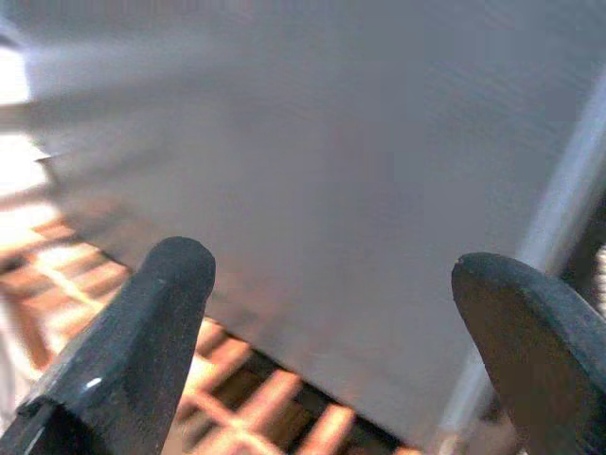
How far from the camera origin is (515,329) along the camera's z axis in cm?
7.4

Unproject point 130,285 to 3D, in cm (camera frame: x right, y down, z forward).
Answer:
(-3.4, 1.0, 7.2)

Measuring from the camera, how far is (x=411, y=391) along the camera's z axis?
7.97 inches

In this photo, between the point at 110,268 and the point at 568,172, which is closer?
the point at 568,172

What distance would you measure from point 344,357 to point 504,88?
161 millimetres

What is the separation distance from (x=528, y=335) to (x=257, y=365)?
0.239 m

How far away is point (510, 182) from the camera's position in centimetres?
13.1

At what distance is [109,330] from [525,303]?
72 millimetres

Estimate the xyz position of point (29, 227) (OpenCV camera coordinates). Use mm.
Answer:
(-282, -4, 383)

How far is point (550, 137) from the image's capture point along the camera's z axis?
119 mm

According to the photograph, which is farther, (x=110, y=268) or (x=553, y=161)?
(x=110, y=268)

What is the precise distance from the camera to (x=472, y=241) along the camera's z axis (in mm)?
147

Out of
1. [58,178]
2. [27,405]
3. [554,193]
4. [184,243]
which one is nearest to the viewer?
[27,405]

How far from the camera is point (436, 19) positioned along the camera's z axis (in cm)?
12.3

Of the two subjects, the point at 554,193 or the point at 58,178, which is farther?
the point at 58,178

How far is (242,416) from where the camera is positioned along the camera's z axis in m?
0.254

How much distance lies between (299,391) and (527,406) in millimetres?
213

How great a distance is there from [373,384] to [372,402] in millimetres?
16

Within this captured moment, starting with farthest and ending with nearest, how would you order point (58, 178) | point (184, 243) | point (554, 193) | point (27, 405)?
point (58, 178) → point (554, 193) → point (184, 243) → point (27, 405)

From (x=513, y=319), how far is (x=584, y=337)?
15mm

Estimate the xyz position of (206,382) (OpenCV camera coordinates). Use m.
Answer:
(-0.074, 0.106, 0.271)

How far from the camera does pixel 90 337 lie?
0.060 meters

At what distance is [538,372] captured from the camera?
6.8 centimetres
